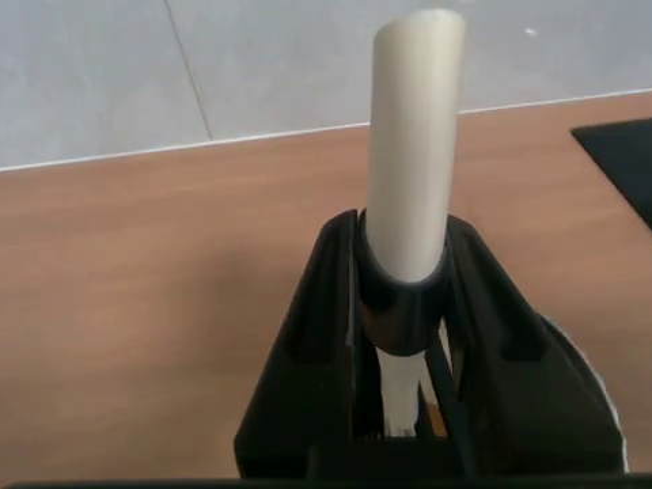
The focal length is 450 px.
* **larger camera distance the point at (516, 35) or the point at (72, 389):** The point at (516, 35).
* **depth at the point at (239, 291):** 46.5 centimeters.
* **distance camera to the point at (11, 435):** 38.3 centimeters.
